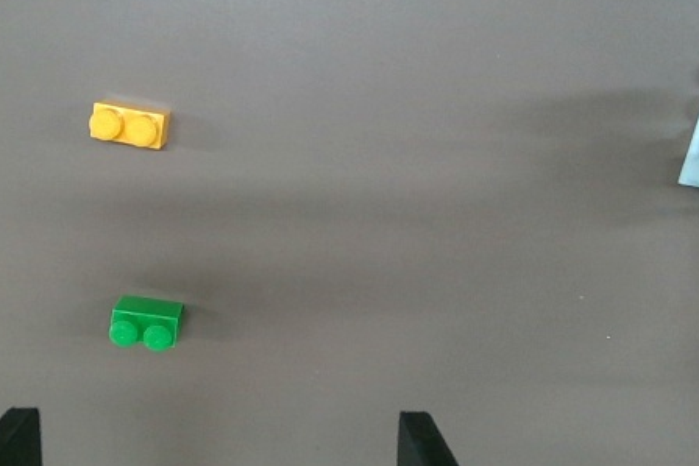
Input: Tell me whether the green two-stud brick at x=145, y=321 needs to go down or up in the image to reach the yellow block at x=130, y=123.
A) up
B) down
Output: A
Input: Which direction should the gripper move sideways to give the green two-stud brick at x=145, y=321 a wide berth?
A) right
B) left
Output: A
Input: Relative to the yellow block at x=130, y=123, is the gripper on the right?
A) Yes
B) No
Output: A
